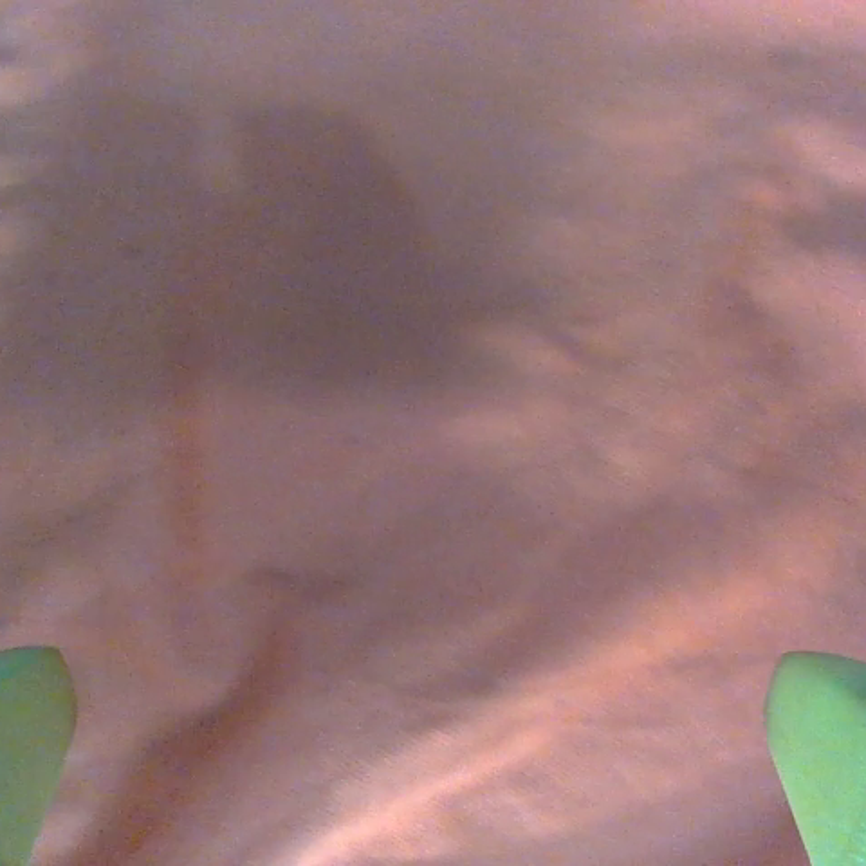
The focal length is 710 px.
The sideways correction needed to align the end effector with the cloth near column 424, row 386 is 0.002 m right.
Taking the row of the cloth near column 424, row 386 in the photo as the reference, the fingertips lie below it.
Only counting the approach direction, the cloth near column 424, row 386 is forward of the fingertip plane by 0.115 m.
